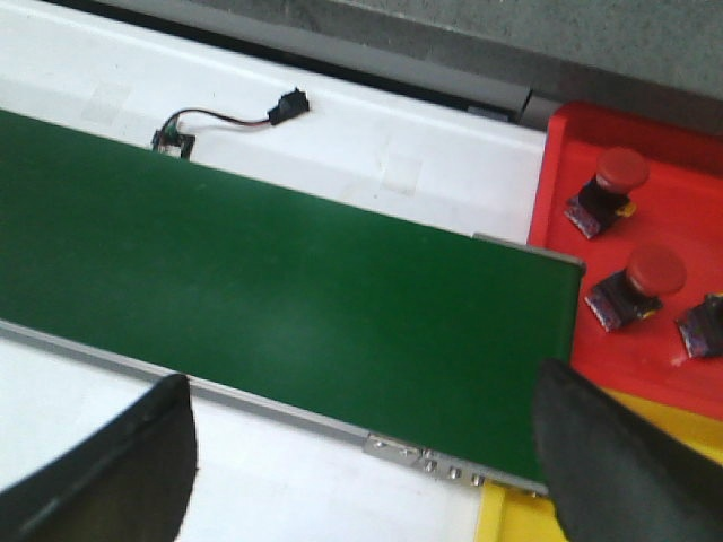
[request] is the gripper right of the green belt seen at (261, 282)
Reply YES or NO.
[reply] YES
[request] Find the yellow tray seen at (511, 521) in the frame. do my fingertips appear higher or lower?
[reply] In the frame, the fingertips appear higher than the yellow tray seen at (511, 521).
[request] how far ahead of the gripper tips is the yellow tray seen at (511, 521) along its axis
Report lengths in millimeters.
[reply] 184 millimeters more.
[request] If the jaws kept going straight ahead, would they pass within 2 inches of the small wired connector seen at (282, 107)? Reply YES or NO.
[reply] NO
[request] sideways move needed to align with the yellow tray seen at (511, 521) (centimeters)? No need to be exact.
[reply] For the yellow tray seen at (511, 521): 10 centimeters right.
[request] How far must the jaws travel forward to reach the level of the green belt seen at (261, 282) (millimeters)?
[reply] Still 238 millimeters.
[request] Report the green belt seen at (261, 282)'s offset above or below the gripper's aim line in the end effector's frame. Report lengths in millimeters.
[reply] The up/down offset of the green belt seen at (261, 282) from the tool axis, in the gripper frame, is 72 millimeters down.
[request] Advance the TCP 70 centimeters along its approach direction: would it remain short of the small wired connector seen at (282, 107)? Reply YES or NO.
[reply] NO
